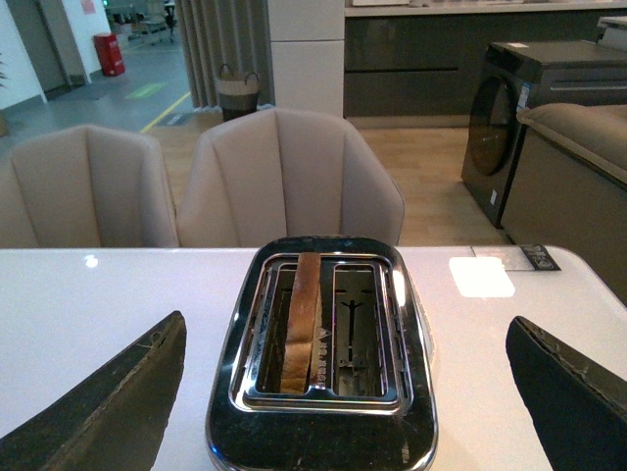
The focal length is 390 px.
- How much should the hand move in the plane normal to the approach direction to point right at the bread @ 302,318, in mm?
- left by 16mm, then down by 114mm
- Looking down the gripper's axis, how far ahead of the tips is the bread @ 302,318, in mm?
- 132mm
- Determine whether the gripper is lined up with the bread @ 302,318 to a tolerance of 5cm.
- nope
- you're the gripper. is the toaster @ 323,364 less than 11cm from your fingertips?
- nope
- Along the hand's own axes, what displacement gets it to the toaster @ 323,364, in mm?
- left by 1mm, then down by 142mm, then forward by 117mm
